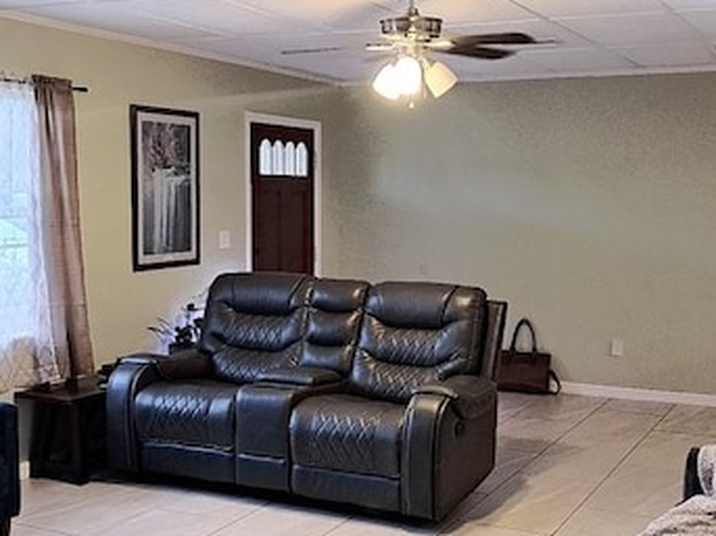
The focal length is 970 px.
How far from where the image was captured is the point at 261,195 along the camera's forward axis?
23.9 feet

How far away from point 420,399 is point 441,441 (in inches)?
8.5

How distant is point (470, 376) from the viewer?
16.0ft

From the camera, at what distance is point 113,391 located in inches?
201

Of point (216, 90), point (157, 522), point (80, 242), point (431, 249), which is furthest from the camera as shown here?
point (431, 249)

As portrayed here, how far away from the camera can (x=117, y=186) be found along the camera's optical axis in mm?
5826

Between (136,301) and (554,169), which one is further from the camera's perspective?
(554,169)

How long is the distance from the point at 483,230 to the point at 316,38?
2532 millimetres

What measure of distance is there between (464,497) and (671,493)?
1097 mm

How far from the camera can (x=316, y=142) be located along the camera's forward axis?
800cm

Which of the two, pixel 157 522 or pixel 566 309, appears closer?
pixel 157 522

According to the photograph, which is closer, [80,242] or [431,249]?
[80,242]

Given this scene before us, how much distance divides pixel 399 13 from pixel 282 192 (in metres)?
2.97

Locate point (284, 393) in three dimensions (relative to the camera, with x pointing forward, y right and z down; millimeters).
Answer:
(4793, -356, 617)

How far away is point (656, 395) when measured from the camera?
23.2 feet

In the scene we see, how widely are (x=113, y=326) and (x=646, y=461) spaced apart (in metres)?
3.22

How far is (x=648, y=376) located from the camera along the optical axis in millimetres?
7114

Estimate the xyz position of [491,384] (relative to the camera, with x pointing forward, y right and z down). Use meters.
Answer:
(4.90, 0.68, 0.60)

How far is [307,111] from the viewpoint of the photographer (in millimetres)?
7824

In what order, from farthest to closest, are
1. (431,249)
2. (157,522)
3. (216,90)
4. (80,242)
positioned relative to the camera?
(431,249) > (216,90) > (80,242) > (157,522)

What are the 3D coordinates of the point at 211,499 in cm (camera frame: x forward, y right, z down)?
(491, -73, 116)

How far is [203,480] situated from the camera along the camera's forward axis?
16.6 feet

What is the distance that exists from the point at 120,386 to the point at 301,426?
108 cm
